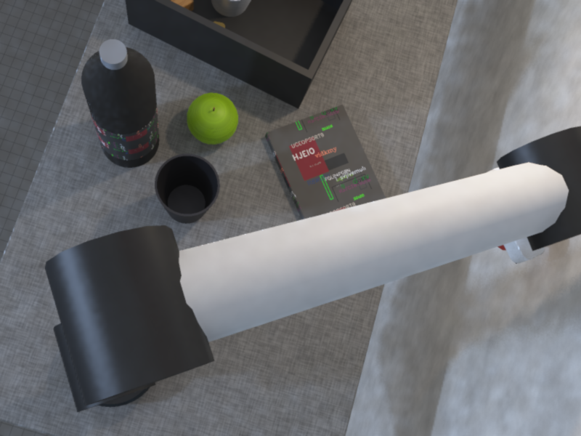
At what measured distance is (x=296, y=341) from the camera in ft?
3.587

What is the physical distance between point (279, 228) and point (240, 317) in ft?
0.278

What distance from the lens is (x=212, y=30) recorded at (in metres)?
1.056

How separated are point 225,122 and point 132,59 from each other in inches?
9.62

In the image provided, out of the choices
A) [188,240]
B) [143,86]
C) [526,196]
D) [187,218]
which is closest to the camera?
[526,196]

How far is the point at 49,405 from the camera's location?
40.26 inches

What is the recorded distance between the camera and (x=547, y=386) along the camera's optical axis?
0.858m

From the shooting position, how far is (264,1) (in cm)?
120.2

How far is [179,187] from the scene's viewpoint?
1113mm

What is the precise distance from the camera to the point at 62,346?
87.1 cm

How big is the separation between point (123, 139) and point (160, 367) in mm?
547

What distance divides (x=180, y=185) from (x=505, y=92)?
639 millimetres

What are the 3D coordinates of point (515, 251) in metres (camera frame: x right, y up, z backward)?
(0.277, -0.041, -0.905)

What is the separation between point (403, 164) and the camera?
118.0cm

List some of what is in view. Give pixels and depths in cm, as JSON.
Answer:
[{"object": "bottle", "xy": [122, 103], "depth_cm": 87.7}]

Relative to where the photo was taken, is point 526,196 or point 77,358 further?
point 526,196

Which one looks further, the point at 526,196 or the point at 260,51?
the point at 260,51

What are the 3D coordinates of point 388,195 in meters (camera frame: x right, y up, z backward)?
(0.155, 0.036, -1.165)
